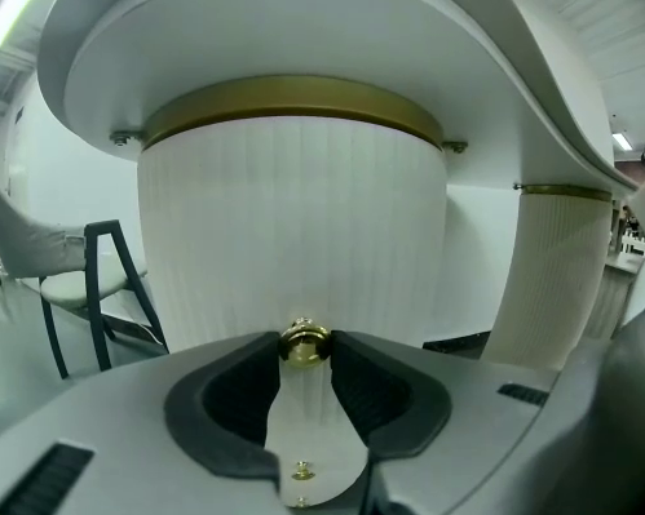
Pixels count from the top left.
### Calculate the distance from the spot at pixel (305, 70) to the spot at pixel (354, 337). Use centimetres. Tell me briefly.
Straight-line distance, the spot at pixel (305, 70) to the spot at pixel (354, 337): 14.2 centimetres.

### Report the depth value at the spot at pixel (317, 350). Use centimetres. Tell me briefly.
The camera sees the spot at pixel (317, 350) at a depth of 10.2 centimetres.

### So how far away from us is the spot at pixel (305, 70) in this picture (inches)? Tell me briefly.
From the viewpoint of this photo, the spot at pixel (305, 70) is 3.0 inches away.

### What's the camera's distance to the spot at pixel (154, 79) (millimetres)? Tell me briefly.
The spot at pixel (154, 79) has a depth from the camera of 58 millimetres.

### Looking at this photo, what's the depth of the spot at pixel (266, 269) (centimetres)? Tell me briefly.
Seen from the camera, the spot at pixel (266, 269) lies at a depth of 10.3 centimetres.

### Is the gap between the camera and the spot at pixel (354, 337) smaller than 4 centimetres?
No.

